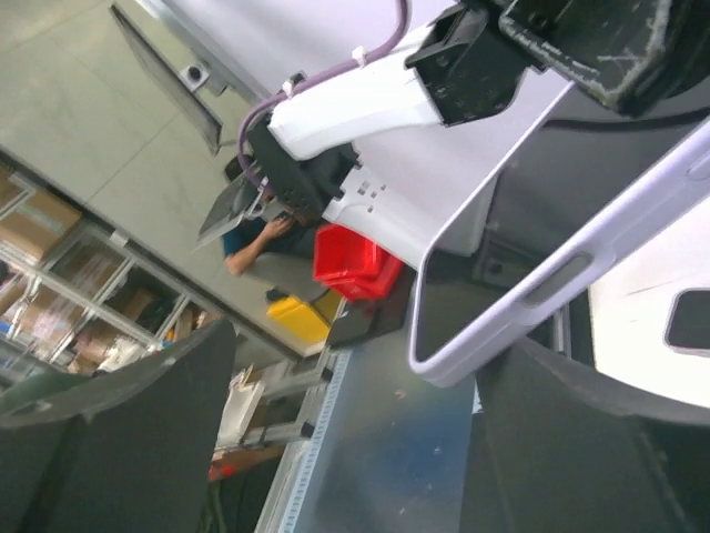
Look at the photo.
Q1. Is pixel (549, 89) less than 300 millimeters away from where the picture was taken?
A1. Nope.

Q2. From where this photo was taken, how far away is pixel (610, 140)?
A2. 109 millimeters.

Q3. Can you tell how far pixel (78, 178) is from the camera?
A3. 2431 millimeters.

